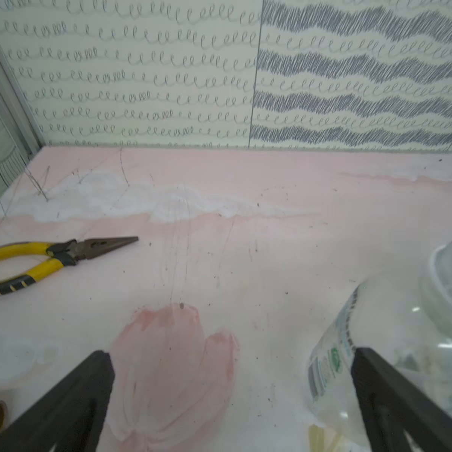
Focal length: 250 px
1. Tell me: right or left, which direction moves the gripper away from the shorter bottle at (451, 317)?
left
2. Seen from the wrist camera, is moving the pliers at (69, 251) toward the shorter bottle at (451, 317) a move to the right or to the left?
right
3. With the camera as the reference point, is the pliers at (69, 251) closer or farther than the shorter bottle at (451, 317)?
farther
